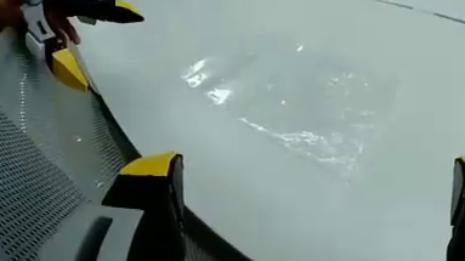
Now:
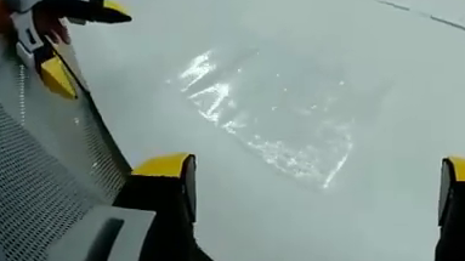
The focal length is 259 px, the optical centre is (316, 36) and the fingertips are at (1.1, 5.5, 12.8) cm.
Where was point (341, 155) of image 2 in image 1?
[357, 147]
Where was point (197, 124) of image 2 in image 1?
[211, 119]
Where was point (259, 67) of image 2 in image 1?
[267, 65]
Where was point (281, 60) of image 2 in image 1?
[289, 58]
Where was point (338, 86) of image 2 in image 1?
[347, 80]
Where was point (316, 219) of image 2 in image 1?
[337, 210]
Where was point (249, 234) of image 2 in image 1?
[270, 229]
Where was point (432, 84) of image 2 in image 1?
[441, 75]
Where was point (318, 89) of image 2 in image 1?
[327, 84]
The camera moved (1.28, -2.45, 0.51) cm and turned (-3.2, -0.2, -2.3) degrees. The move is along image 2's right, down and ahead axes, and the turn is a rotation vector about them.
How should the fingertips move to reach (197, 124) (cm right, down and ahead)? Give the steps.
In image 1: (211, 119)
Lens distortion: too large to triangulate
Depth ≈ 24.9 cm
Right of the camera ≈ -13.0 cm
Down from the camera ≈ 9.6 cm
From the fingertips = (right, down, depth) - fingertips = (-13.0, 9.6, 24.9) - (1.1, 5.5, 12.8) = (-14.1, 4.1, 12.1) cm
Between the fingers? no
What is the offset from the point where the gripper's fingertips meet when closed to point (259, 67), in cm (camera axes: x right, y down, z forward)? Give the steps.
In image 1: (267, 65)
Lens distortion: small
Corrected for the turn = (267, 65) rotated by (3.2, 0.2, 2.3) degrees = (267, 48)
Parallax in y = 48 - 67 = -19 px
Pixels from centre = 48 - 36 = 12 px
Depth = (focal length * move down - pixels from centre * move ahead) / parallax = (259 * (-2.45) - 12 * 0.51) / (-19) = (-634.55 - 6.12) / (-19) = -640.67 / (-19) = 33.7 cm
Right of the camera ≈ -7.6 cm
Down from the camera ≈ 4.2 cm
From the fingertips = (right, down, depth) - fingertips = (-7.6, 4.2, 33.7) - (1.1, 5.5, 12.8) = (-8.7, -1.3, 20.9) cm
Between the fingers? no
